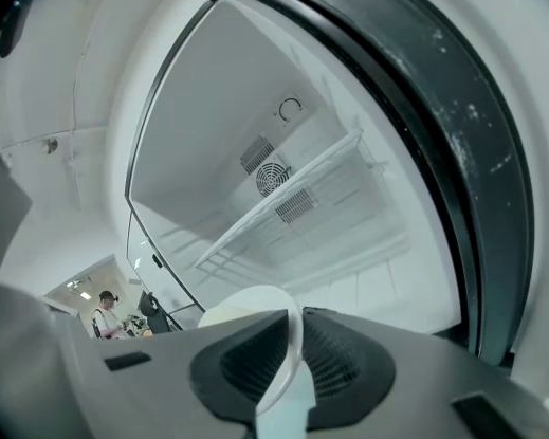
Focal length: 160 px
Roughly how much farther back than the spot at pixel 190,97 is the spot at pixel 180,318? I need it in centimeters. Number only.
210.0
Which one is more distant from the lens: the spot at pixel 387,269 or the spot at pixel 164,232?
spot at pixel 164,232
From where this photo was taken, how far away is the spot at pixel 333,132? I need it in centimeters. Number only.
25.7
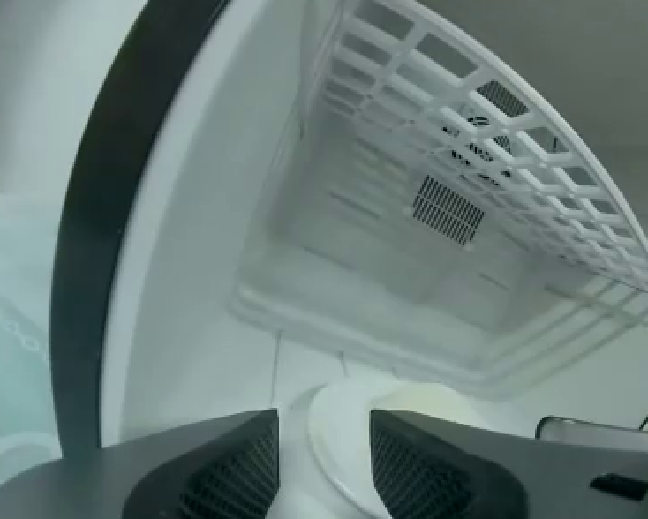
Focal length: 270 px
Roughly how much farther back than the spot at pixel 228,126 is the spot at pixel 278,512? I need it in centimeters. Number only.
2.3
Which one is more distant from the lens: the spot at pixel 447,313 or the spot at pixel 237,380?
spot at pixel 447,313
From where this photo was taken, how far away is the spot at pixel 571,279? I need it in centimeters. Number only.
25.2
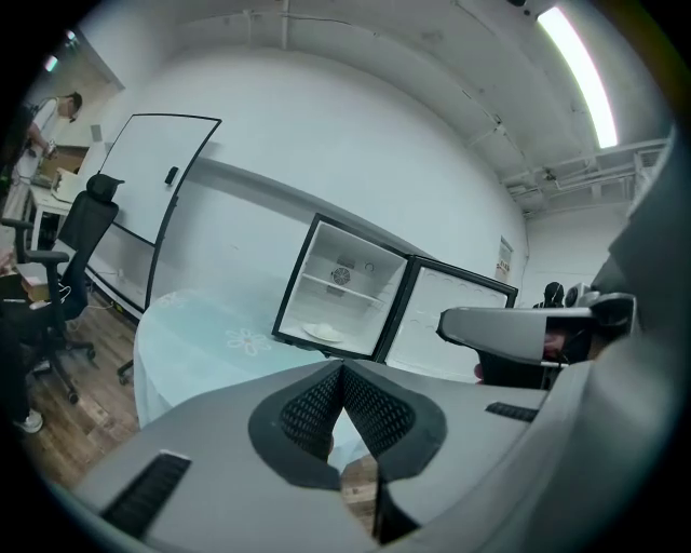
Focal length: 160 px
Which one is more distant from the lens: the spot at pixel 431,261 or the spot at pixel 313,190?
spot at pixel 313,190
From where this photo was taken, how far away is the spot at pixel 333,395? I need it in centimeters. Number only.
9.0
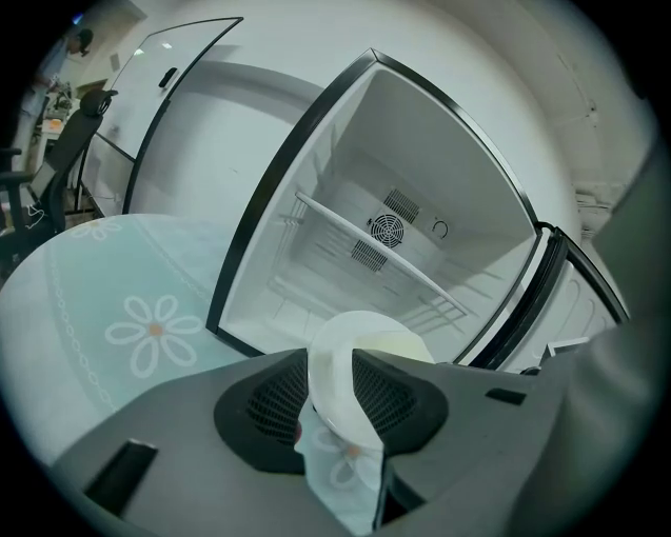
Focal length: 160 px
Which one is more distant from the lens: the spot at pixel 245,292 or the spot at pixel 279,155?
spot at pixel 245,292
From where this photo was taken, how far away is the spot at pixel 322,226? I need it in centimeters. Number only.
35.6
